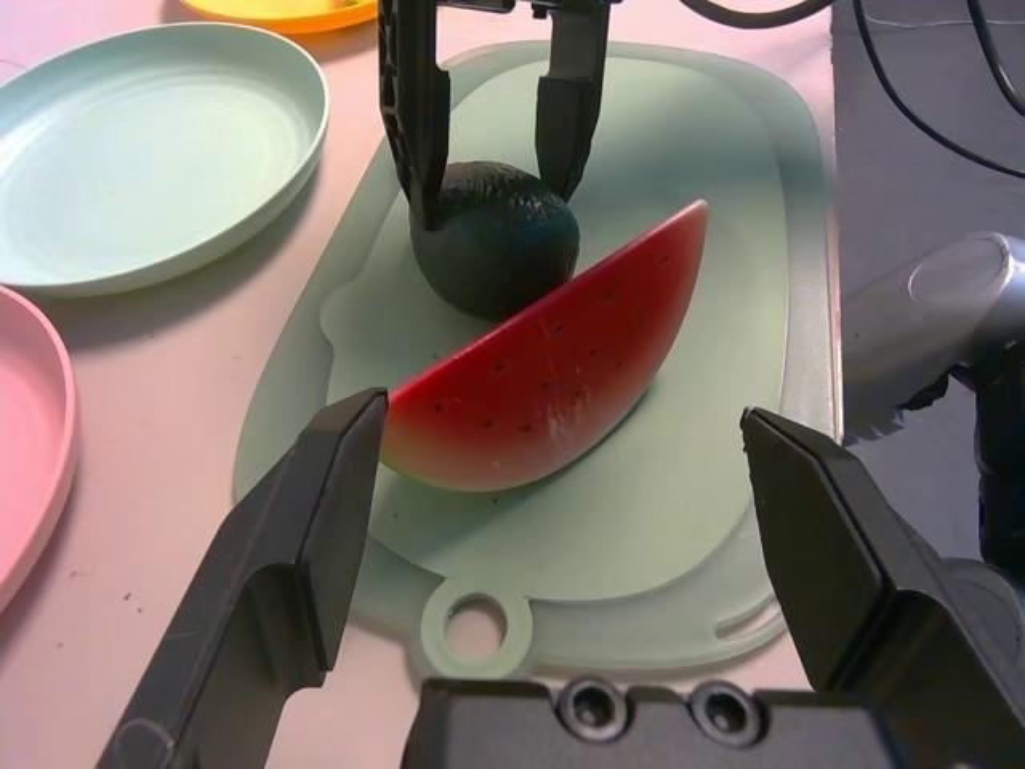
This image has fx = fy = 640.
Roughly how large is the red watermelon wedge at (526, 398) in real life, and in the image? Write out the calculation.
Real size ≈ 10.7 cm
Edge pixels: (407, 474), (690, 296)
Apparent size = √((690 - 407)² + (474 - 296)²) = 334 px
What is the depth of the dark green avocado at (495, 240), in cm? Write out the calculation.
Real size ≈ 5.7 cm
Edge pixels: (452, 303), (538, 180)
Apparent size = √((538 - 452)² + (303 - 180)²) = 150 px
Depth = focal length · real size / apparent size = 640 · 5.7 / 150 = 24.3 cm
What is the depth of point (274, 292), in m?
0.28
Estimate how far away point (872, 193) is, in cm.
127.2
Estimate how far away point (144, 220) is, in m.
0.30
